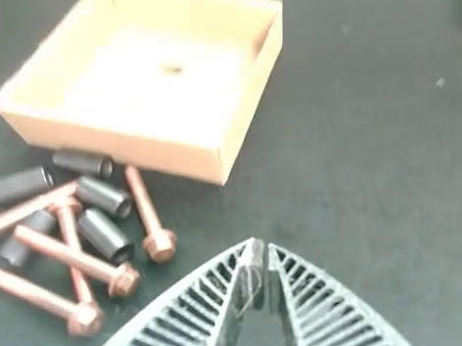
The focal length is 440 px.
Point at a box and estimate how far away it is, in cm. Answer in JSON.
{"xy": [246, 113], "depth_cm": 32.2}
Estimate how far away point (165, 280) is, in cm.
26.7
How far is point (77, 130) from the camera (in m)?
0.292
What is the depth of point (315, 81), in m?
0.362
